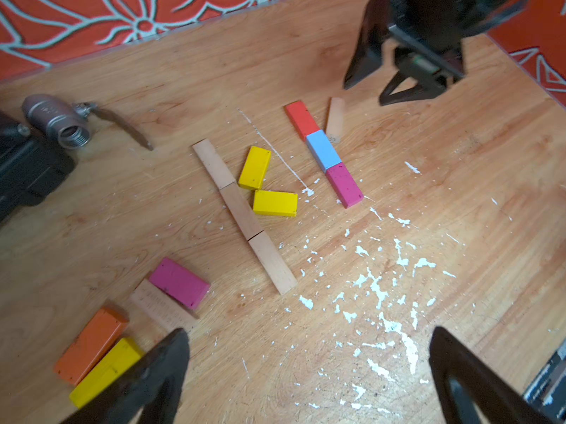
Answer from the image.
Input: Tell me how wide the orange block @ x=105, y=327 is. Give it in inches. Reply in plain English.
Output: My estimate is 1.3 inches.
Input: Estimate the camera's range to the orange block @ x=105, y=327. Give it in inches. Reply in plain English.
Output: Estimated at 9.8 inches.
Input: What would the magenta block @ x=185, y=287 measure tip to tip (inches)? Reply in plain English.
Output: Best guess, 2.5 inches.
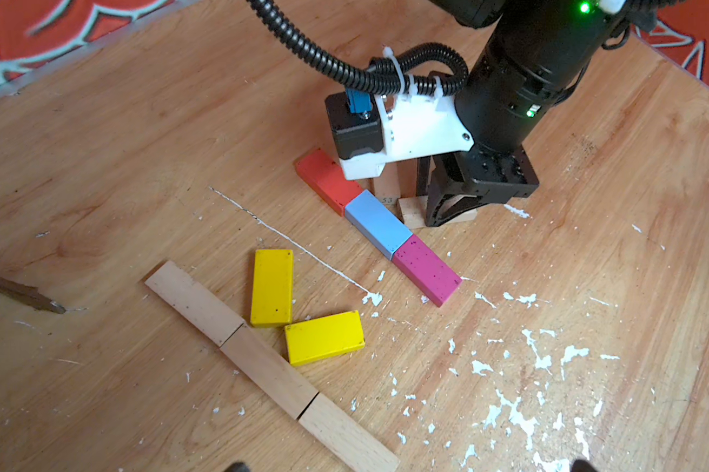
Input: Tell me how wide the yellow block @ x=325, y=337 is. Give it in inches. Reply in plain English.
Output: My estimate is 1.2 inches.
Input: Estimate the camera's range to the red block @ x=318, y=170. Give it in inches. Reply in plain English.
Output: Estimated at 13.3 inches.
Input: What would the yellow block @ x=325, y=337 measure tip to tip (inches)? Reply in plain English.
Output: Best guess, 2.3 inches.
